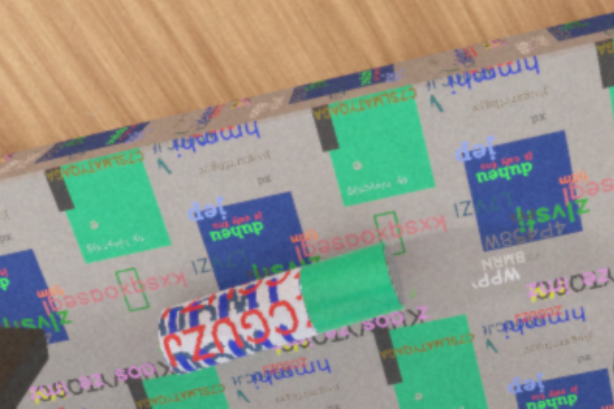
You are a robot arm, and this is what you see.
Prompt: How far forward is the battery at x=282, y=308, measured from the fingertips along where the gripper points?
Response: 0.008 m

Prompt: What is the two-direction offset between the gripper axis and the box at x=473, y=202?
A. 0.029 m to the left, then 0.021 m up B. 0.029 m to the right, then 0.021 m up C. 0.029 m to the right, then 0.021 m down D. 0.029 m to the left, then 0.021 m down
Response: B

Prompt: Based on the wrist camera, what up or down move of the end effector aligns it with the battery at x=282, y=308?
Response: 0.004 m up

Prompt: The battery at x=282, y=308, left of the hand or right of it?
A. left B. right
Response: A

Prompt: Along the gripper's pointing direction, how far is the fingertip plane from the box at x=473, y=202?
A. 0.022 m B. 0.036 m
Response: A

